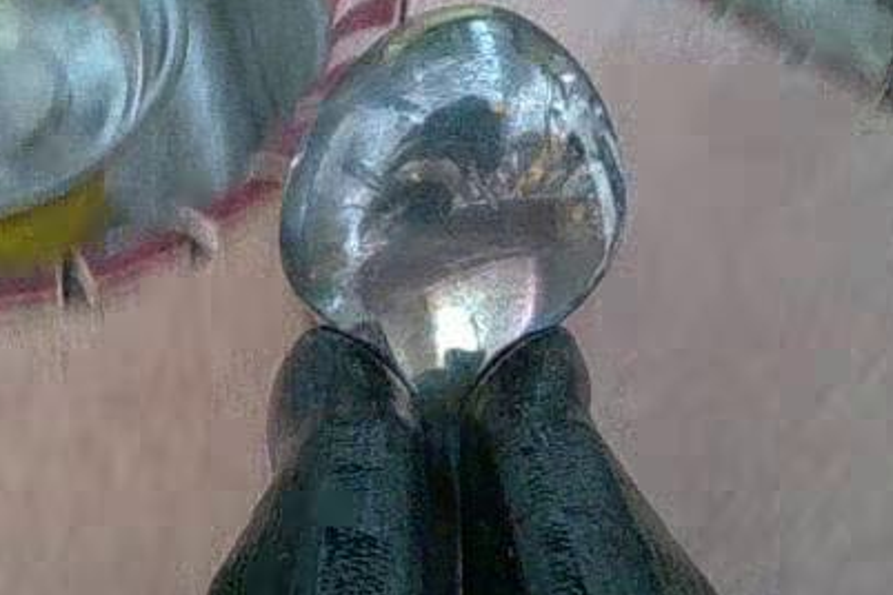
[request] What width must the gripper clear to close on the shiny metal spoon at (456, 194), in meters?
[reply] Somewhere near 0.039 meters.
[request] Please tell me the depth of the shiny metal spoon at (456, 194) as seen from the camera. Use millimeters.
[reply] Roughly 100 millimeters from the viewpoint.
